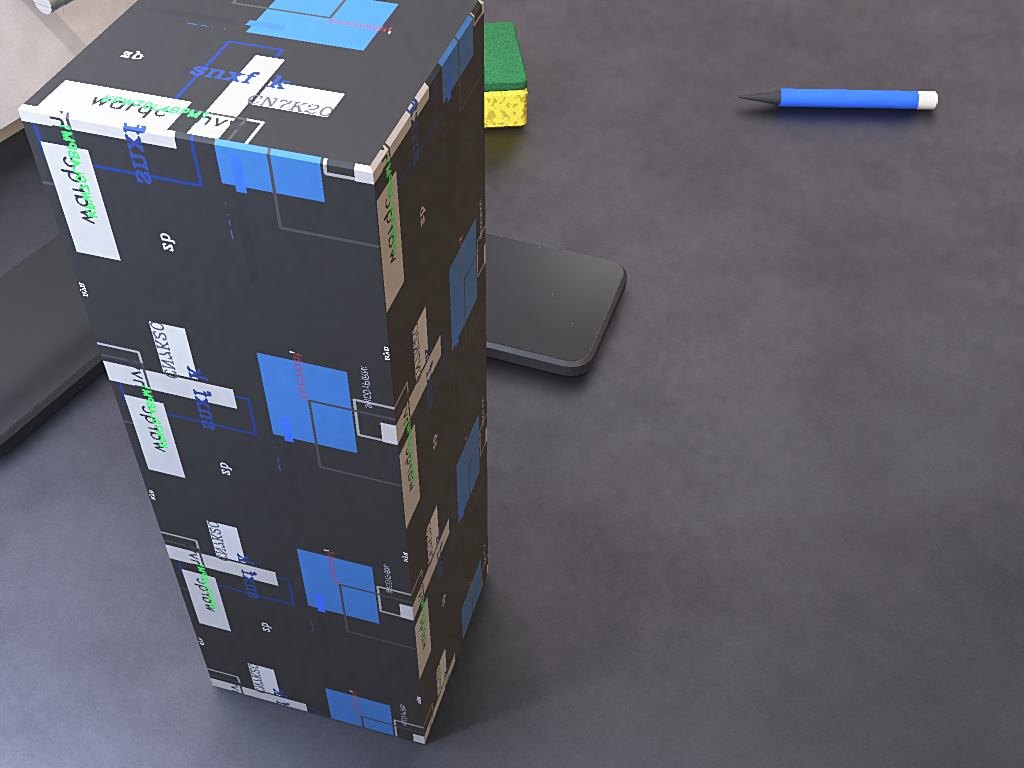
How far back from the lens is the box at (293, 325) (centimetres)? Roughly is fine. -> 23 centimetres
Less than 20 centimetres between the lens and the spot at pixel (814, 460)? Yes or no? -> no
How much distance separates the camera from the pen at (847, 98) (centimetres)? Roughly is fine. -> 59 centimetres
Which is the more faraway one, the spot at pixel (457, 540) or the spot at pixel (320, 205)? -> the spot at pixel (457, 540)
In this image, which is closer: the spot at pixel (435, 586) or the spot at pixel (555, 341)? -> the spot at pixel (435, 586)
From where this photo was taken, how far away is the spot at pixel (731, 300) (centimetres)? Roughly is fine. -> 49 centimetres
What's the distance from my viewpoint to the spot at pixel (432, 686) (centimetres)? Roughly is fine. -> 34 centimetres
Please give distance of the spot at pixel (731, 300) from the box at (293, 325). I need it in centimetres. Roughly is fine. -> 30 centimetres
